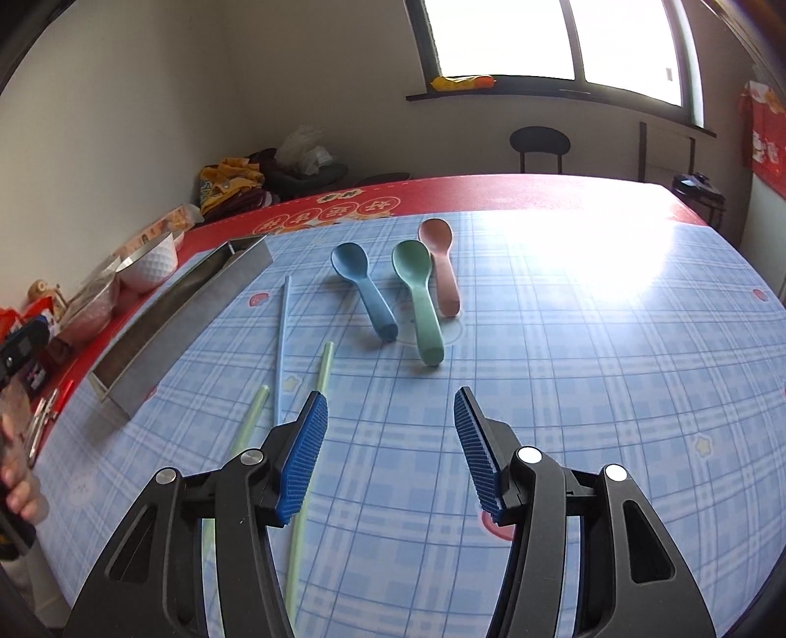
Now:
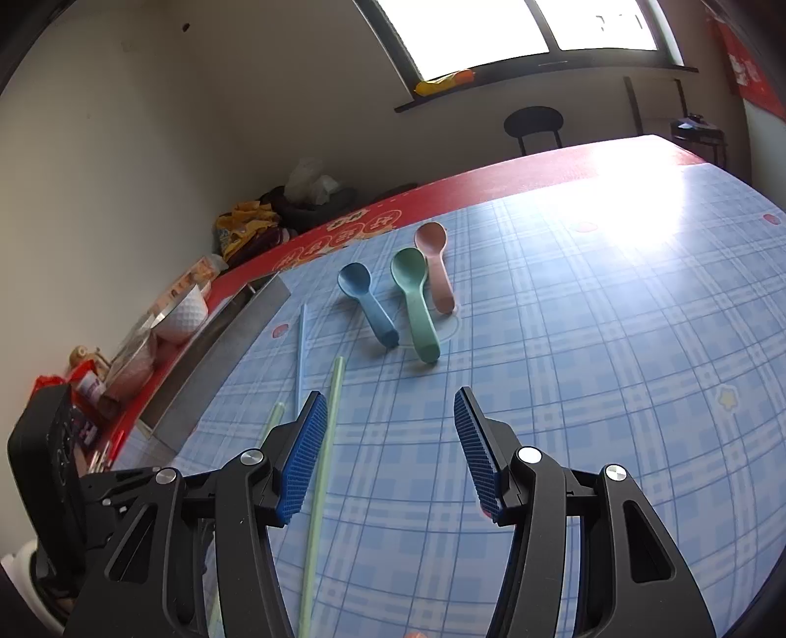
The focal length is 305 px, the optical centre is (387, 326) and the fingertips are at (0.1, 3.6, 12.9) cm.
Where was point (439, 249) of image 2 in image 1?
[445, 248]
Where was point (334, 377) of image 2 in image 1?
[323, 363]
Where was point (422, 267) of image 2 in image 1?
[427, 263]
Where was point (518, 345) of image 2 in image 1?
[522, 363]
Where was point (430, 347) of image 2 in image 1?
[435, 350]
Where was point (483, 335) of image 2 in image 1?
[487, 347]
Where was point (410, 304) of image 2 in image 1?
[415, 301]
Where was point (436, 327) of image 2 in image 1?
[441, 330]
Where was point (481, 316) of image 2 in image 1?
[485, 326]
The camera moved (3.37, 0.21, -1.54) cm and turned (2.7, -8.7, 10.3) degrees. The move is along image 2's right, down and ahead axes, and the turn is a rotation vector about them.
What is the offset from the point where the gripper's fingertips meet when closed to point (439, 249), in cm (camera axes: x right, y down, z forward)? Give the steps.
Match in image 1: (445, 248)
Lens distortion: small
With the camera's turn undone = (445, 248) rotated by (-2.7, 8.7, -10.3) degrees = (479, 247)
Disparity in x = 479 - 439 = 40 px
Pixels from centre = 479 - 387 = 92 px
Depth = (focal length × move right - pixels from centre × move ahead) / disparity = (305 × 3.37 - 92 × (-1.54)) / 40 = (1027.85 - (-141.68)) / 40 = 1169.53 / 40 = 29.2 cm
Right of the camera ≈ 5.1 cm
Down from the camera ≈ -7.6 cm
From the fingertips = (right, down, depth) - fingertips = (5.1, -7.6, 29.2) - (0.1, 3.6, 12.9) = (5.0, -11.2, 16.3) cm
Would closing now pinch that exact spot? no
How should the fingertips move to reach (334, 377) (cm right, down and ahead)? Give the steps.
Match in image 1: (323, 363)
Lens distortion: small
With the camera's turn undone = (323, 363) rotated by (-2.7, 8.7, -10.3) degrees = (378, 383)
Disparity in x = 378 - 334 = 44 px
Pixels from centre = 378 - 387 = -9 px
Depth = (focal length × move right - pixels from centre × move ahead) / disparity = (305 × 3.37 - (-9) × (-1.54)) / 44 = (1027.85 - 13.86) / 44 = 1013.99 / 44 = 23.0 cm
Right of the camera = (x - centre x) × depth / focal length = (334 - 387) × 23.0 / 305 = -4.0 cm
Down from the camera = (y - centre y) × depth / focal length = (377 - 326) × 23.0 / 305 = 3.8 cm
From the fingertips = (right, down, depth) - fingertips = (-4.0, 3.8, 23.0) - (0.1, 3.6, 12.9) = (-4.1, 0.2, 10.1) cm
Would closing now pinch that exact spot? no
